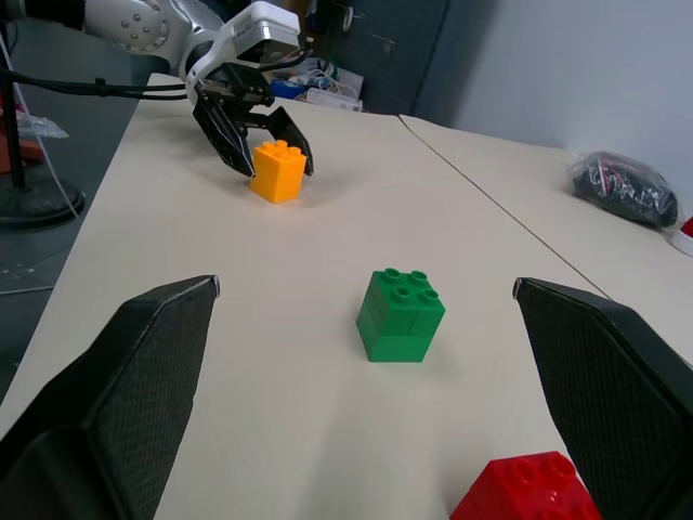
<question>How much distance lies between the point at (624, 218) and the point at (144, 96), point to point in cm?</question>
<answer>62.4</answer>
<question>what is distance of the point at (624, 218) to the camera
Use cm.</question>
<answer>58.7</answer>
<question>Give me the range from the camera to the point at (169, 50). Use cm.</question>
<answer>38.5</answer>
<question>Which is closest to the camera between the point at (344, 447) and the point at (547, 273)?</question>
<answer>point at (344, 447)</answer>
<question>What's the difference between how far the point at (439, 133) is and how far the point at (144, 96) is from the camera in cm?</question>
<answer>26.6</answer>
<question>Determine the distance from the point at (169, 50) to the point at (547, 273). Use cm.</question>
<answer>38.8</answer>
